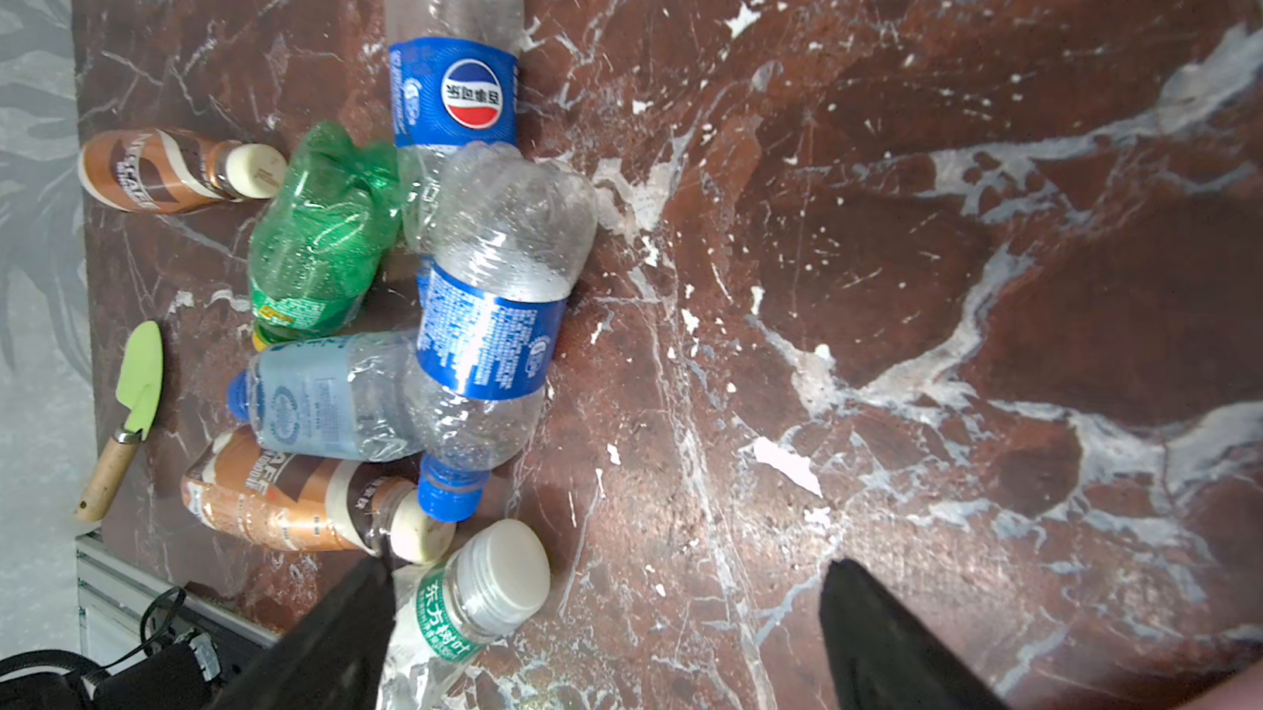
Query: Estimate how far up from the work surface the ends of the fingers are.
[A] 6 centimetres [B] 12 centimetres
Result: B
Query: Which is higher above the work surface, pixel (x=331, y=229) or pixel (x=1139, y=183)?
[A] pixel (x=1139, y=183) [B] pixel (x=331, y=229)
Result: B
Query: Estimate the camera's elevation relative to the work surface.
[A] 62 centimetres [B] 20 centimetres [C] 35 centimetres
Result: B
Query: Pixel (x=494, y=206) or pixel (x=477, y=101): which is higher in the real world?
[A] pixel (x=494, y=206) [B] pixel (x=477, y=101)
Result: A
